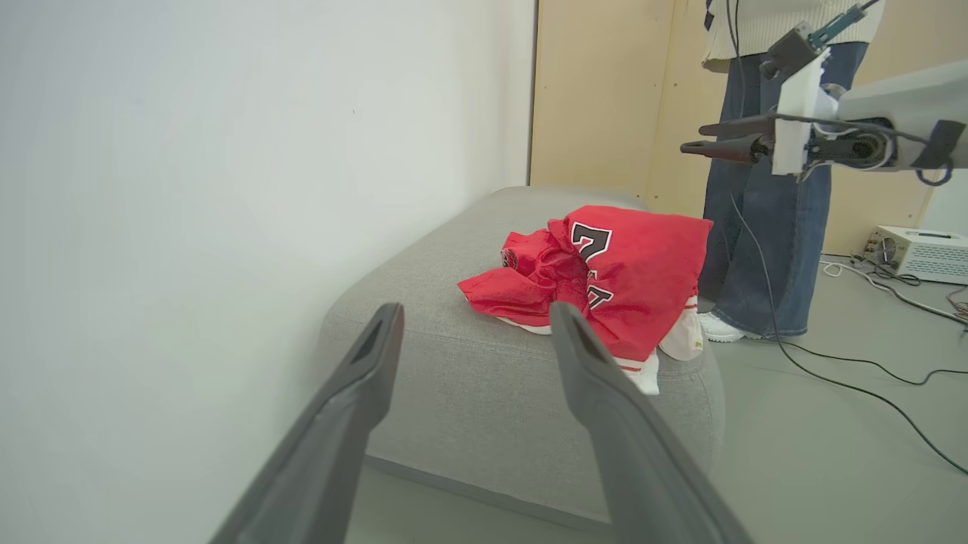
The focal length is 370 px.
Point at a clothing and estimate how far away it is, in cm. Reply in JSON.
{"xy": [628, 265], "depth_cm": 35.7}
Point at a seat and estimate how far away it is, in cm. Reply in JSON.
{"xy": [454, 348], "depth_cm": 45.1}
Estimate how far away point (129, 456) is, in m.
0.38
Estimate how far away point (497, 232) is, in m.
0.77
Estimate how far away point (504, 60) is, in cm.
125.6
